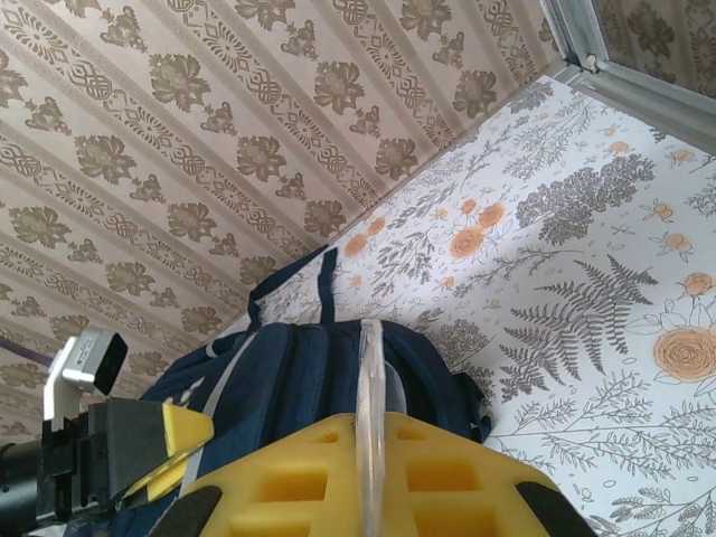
- For point (530, 84) and point (446, 284), whose distance to the camera is larger?
- point (530, 84)
- How far into the scene is point (220, 177), counting from the camera? Round it.
- That's 60 centimeters.
- Camera-to-point (388, 338) range? Round it.
- Depth: 41 centimeters.
- is point (181, 131) more distant from the lens than point (537, 219)
- yes
- If I'm looking through this camera, how far away is point (21, 24)? Round it.
- Around 45 centimeters.
